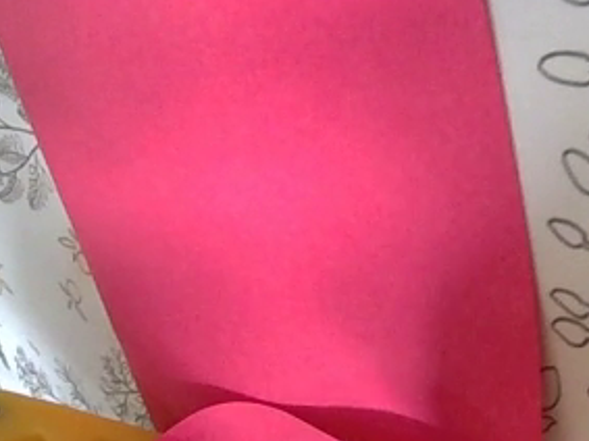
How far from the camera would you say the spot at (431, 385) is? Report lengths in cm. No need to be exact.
It's 10 centimetres away.
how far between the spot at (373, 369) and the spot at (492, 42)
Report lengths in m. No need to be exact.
About 0.05 metres, straight-line.
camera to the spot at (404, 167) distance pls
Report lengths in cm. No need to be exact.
Approximately 9 centimetres.
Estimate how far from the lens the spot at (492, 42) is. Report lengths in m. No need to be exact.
Close to 0.07 metres.
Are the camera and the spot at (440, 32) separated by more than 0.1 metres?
no
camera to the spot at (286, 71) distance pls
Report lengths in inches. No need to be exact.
Somewhere near 4 inches.
